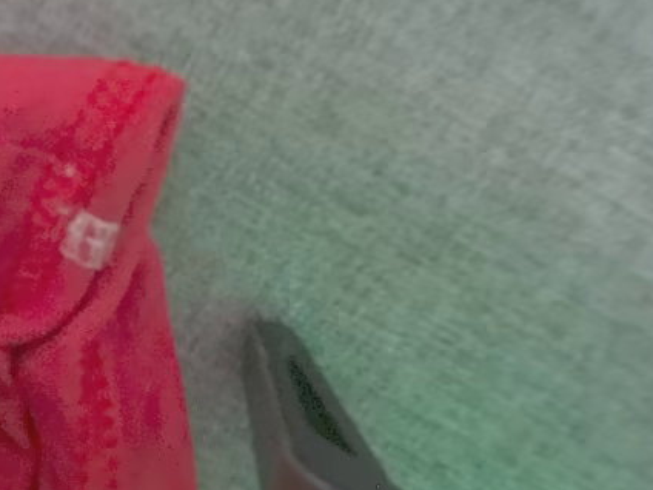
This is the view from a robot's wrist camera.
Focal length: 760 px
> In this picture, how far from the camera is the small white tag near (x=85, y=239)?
about 8.7 cm
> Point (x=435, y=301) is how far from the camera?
about 10.6 cm
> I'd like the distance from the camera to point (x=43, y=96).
about 8.8 cm
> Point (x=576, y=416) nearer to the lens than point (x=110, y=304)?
no
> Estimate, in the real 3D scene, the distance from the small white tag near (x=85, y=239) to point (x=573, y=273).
about 6.1 cm
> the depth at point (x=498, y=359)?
about 10.8 cm
